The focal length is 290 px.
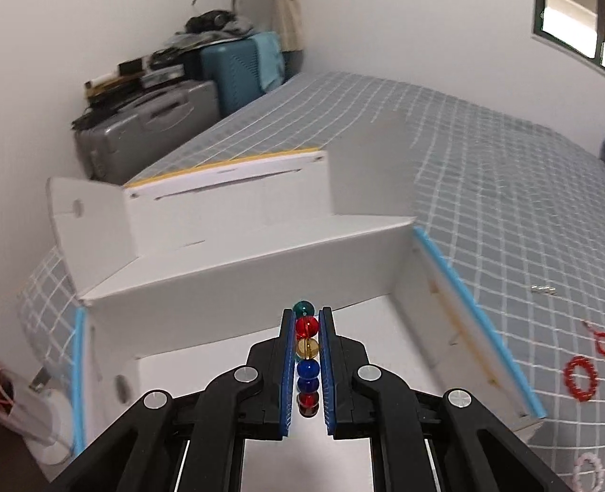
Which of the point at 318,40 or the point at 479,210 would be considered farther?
the point at 318,40

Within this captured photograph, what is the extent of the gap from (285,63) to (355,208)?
1.08 meters

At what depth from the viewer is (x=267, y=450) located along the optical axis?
23.1 cm

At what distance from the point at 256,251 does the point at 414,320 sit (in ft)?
0.65

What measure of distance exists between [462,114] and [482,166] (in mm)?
344

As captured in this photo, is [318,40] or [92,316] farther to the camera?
[318,40]

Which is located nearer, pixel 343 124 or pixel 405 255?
pixel 405 255

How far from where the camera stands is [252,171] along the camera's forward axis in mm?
454

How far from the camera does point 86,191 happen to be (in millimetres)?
264

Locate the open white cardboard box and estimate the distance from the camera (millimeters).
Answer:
[232,280], 254 millimeters

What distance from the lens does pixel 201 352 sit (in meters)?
0.30

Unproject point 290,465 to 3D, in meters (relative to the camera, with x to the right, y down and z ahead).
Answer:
(-0.012, 0.209, 0.220)

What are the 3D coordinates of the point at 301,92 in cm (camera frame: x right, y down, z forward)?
(-0.4, -56.6, 97.3)

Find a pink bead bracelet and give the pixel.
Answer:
[590, 475]

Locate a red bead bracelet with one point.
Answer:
[583,377]

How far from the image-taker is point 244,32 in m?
0.87

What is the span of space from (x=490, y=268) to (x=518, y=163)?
557 millimetres

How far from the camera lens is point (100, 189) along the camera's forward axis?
306mm

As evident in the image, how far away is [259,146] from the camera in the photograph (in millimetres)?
707

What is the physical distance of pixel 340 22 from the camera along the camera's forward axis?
37.64 inches
